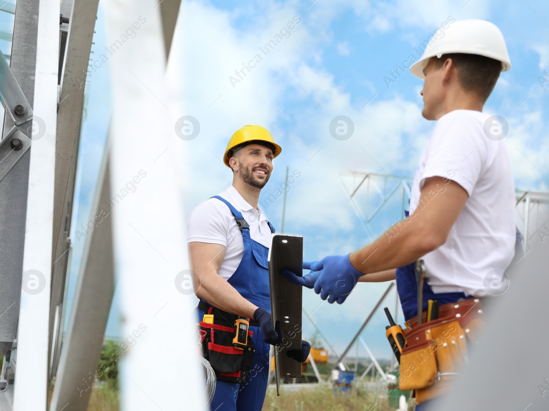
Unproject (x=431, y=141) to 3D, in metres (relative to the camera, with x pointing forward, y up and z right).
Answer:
(1.61, 0.21, 0.51)

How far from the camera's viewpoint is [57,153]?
310 cm

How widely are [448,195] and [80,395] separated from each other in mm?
1371

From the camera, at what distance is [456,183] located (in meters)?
1.45

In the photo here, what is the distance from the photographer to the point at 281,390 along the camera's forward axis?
10.0 meters

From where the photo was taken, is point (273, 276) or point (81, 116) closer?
point (273, 276)

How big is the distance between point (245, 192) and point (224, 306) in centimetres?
83

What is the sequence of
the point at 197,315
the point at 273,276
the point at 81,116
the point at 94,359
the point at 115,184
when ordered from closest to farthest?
the point at 115,184 < the point at 94,359 < the point at 273,276 < the point at 197,315 < the point at 81,116

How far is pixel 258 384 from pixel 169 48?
2117mm

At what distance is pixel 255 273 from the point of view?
9.26 ft

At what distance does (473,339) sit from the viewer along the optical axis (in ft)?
4.69

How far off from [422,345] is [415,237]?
14.4 inches

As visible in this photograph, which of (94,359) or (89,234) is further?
(94,359)

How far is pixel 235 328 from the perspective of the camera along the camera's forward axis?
262cm

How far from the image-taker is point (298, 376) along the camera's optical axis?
9.38 ft

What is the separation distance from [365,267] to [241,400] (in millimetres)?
1459

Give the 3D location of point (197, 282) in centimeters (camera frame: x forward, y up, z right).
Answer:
(268, -42, -42)

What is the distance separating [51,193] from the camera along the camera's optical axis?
6.42ft

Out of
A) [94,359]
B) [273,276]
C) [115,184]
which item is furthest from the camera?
[273,276]

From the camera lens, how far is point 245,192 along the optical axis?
3.15m

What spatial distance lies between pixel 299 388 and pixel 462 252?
9.49 metres

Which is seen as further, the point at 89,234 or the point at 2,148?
the point at 2,148

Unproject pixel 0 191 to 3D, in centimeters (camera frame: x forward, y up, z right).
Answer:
(278, 8, -156)
